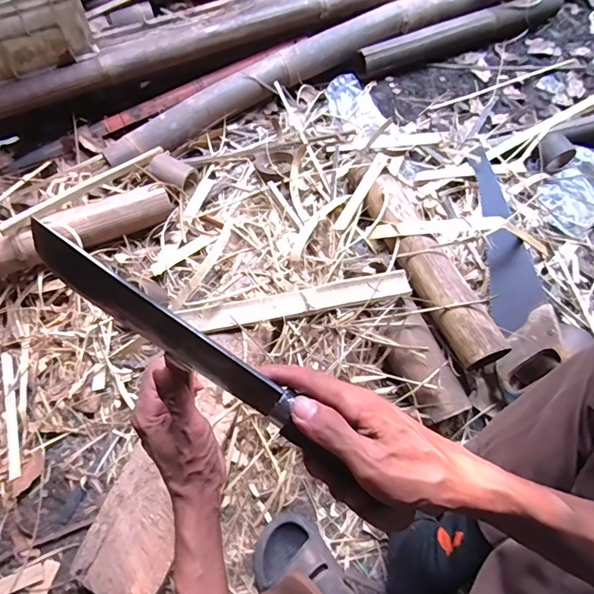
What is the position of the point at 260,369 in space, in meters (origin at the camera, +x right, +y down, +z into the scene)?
(-0.025, 0.050, 0.303)

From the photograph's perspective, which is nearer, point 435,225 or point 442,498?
point 442,498

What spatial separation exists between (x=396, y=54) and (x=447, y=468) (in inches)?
39.75

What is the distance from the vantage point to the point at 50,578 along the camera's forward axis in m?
0.624

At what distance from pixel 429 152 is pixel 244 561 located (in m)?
0.814

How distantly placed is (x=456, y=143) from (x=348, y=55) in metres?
0.351

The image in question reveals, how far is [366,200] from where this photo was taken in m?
0.832

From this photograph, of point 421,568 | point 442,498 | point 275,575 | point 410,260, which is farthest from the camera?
point 410,260

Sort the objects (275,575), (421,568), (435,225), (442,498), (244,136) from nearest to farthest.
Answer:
(442,498) → (421,568) → (275,575) → (435,225) → (244,136)

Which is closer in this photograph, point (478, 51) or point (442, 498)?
point (442, 498)

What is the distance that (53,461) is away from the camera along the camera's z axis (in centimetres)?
69.1

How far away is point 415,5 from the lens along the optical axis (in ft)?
3.488

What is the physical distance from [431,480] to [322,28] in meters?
1.080

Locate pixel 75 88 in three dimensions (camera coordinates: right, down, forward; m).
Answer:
(-0.450, -0.424, 0.905)

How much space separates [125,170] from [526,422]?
2.756 feet

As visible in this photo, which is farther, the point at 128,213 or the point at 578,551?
the point at 128,213

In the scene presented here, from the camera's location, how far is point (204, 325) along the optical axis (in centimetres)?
73.0

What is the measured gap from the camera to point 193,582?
1.083ft

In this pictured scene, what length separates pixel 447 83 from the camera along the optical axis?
1.070 m

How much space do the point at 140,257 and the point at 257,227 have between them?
0.757ft

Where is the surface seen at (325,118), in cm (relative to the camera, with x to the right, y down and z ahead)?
(6.2, -39.1, 97.6)

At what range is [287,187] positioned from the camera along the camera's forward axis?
0.887 m

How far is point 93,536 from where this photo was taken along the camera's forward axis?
1.988 feet
